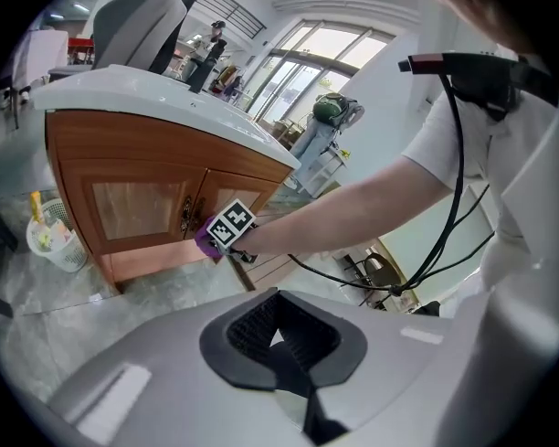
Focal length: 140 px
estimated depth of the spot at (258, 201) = 53 cm
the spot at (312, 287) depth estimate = 134 cm
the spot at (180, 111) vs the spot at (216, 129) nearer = the spot at (180, 111)
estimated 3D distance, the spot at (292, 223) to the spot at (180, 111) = 27 cm
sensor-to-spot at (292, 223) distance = 26 cm
